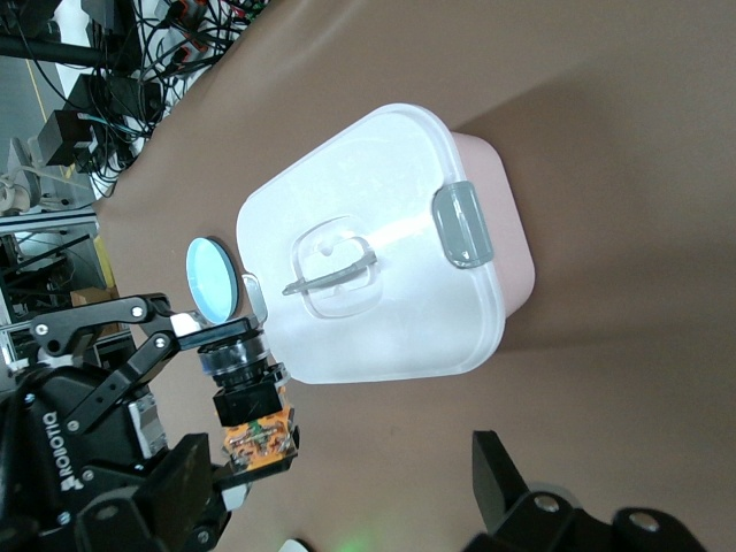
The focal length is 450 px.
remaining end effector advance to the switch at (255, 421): 0.062 m.
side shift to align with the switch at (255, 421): 0.047 m to the left.
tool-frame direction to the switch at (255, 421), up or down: Down.
